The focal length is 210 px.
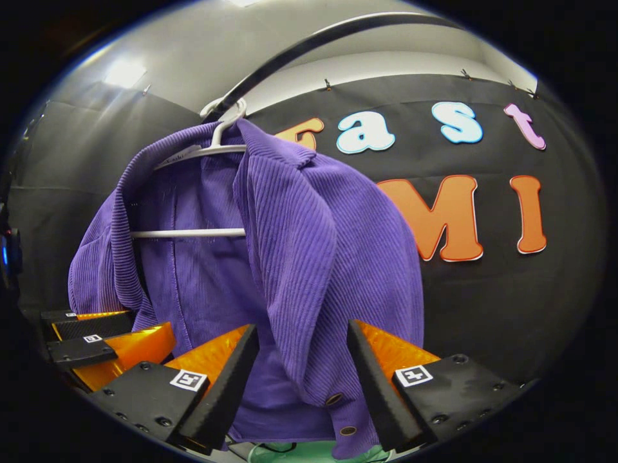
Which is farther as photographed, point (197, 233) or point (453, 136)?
point (453, 136)

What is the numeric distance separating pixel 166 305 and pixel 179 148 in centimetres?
21.3

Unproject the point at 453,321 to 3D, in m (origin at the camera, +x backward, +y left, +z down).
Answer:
(-0.521, -0.513, 0.351)

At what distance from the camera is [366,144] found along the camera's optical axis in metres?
0.775

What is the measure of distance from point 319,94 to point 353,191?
115.4 cm

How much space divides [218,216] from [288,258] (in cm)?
10.7

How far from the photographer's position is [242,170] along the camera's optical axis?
6.76 inches

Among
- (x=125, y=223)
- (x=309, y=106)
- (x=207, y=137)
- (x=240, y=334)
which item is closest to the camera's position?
(x=240, y=334)

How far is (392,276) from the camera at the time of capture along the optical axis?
0.532 ft

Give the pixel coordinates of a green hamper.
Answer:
(309, 452)

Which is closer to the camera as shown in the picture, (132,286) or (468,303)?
(132,286)

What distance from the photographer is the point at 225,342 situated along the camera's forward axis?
10.5 centimetres

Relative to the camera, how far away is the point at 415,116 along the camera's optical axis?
0.674 m

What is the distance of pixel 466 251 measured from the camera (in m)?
0.534

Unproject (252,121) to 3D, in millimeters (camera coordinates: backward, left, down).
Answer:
(-1184, 377, -856)

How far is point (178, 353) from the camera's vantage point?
183 millimetres

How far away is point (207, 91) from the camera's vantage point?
79.5cm

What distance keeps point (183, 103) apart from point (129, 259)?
1127 mm
